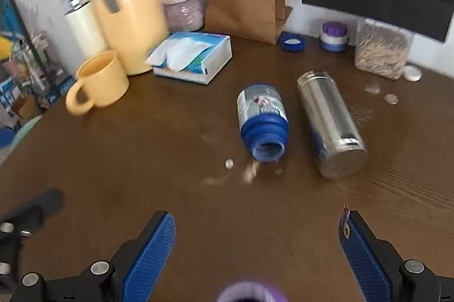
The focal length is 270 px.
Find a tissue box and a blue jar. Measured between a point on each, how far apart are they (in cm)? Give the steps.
Tissue box: at (212, 59), depth ≈ 45.6 cm
Blue jar: at (262, 116), depth ≈ 32.0 cm
Offset in the image plane ≈ 14.5 cm
Depth offset = 45.6 − 32.0 = 13.6 cm
Distance = √(offset in the image plane² + depth offset²) = √(14.5² + 13.6²) = 19.9 cm
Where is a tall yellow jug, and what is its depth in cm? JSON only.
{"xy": [130, 14], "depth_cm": 42.3}
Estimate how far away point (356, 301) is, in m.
0.226
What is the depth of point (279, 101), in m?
0.349
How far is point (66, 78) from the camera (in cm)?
146.1
